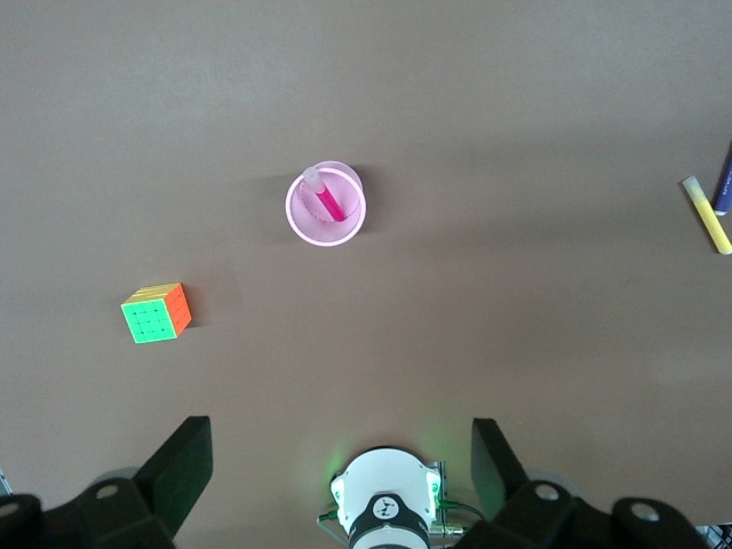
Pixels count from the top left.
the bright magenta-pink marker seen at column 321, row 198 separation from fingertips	39.3 cm
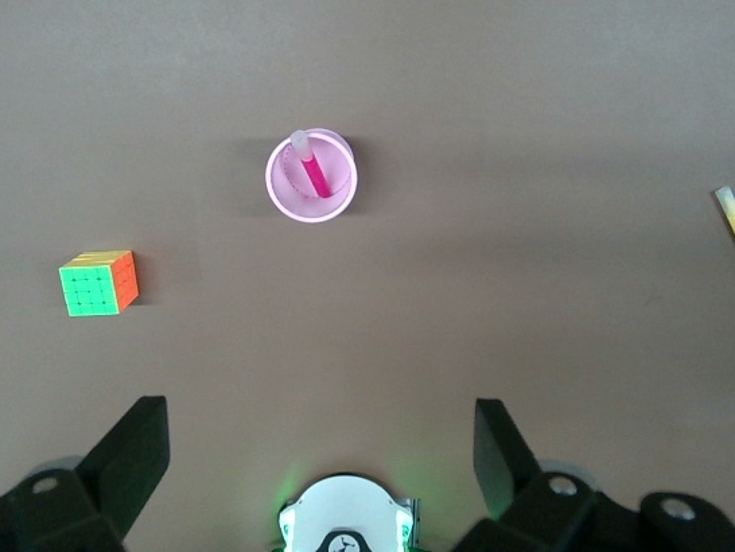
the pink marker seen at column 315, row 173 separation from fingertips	40.4 cm
